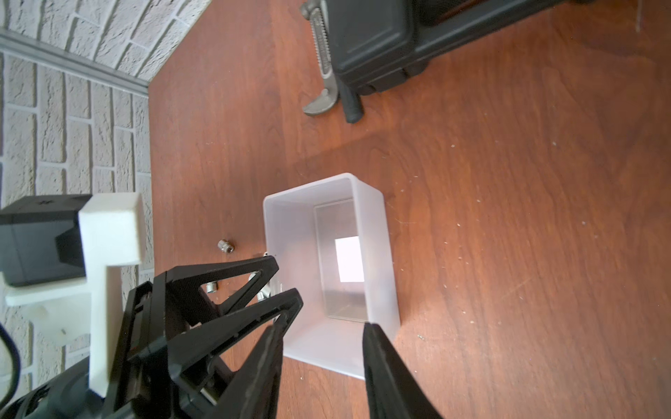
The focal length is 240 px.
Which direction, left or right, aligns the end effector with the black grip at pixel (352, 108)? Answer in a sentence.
In the photo, the black grip at pixel (352, 108) is found to the right of the gripper.
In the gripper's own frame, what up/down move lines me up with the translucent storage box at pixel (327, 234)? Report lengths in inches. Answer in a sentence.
The up/down offset of the translucent storage box at pixel (327, 234) from the tool axis, in the gripper's frame, is 2.6 inches down.
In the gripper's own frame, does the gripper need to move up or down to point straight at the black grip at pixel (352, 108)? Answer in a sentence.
For pointing at the black grip at pixel (352, 108), the required vertical shift in gripper coordinates is up.
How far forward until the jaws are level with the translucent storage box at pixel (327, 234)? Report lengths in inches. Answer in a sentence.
Projected onto the approach axis, the distance from the fingertips to the translucent storage box at pixel (327, 234) comes to 6.9 inches.
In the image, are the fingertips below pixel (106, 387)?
No.
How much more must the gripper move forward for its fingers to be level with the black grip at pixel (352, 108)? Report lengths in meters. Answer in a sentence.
Counting only the direction the gripper points, the black grip at pixel (352, 108) is ahead of the jaw tips by 0.207 meters.
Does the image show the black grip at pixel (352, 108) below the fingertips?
No.
